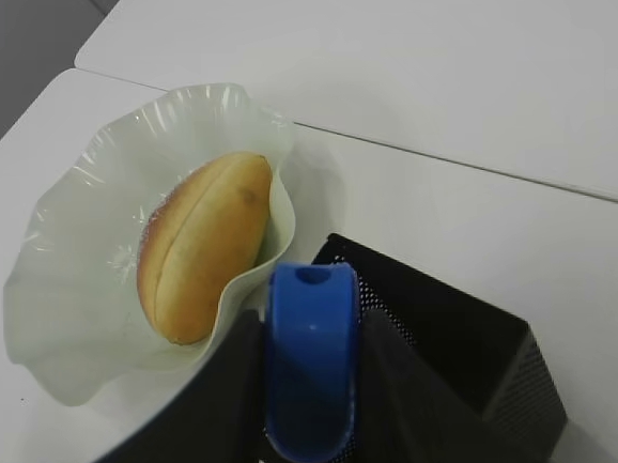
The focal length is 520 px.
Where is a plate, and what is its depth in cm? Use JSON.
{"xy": [79, 330], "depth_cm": 34.5}
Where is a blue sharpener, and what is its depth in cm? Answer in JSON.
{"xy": [312, 312], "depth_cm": 10.5}
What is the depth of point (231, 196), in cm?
30.1
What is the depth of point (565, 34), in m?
0.316
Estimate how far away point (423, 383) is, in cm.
8.6
